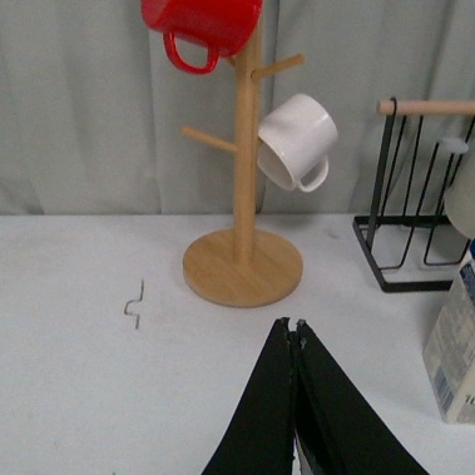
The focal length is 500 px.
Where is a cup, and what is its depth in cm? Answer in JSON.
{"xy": [298, 134], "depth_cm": 45.8}
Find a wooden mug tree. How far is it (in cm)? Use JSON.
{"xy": [242, 266], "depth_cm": 51.8}
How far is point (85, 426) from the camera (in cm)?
37.1
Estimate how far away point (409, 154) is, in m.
0.561
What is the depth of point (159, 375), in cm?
41.4
